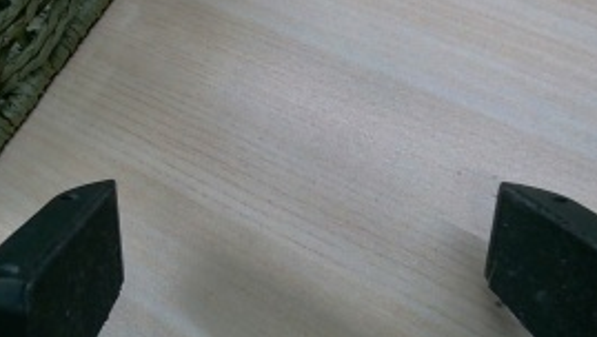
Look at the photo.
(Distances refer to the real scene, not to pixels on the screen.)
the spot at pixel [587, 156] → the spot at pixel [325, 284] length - 8 centimetres.
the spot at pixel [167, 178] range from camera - 14 centimetres.
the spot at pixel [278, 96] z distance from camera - 15 centimetres.
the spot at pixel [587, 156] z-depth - 14 centimetres.
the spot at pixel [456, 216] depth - 13 centimetres.
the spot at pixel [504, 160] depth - 14 centimetres.
